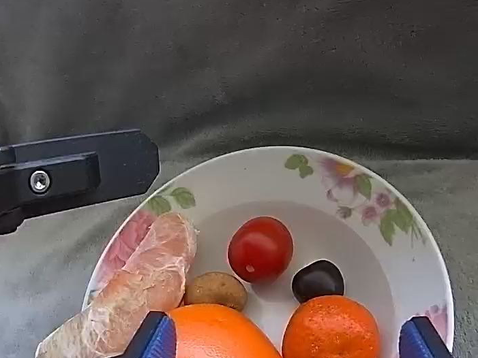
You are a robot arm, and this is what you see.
Q: To correct an aim that landed on the brown nut near 222,289 when the dark fruit near 321,277 was the target, which way in the image should it move, left or right?
A: right
Q: If someone looks at a mirrored copy of this photo, which side, left or right, should they search for the dark fruit near 321,277?
A: left
